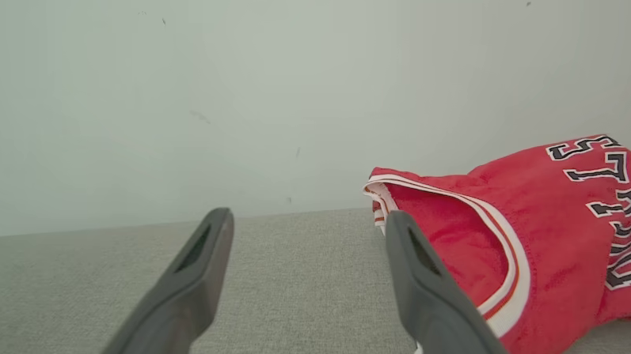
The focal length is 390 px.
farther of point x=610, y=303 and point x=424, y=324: point x=610, y=303
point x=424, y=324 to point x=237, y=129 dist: 634 mm
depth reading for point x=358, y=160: 683 mm
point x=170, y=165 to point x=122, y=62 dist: 191 mm
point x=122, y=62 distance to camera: 664 mm
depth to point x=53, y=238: 506 mm
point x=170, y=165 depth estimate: 718 mm
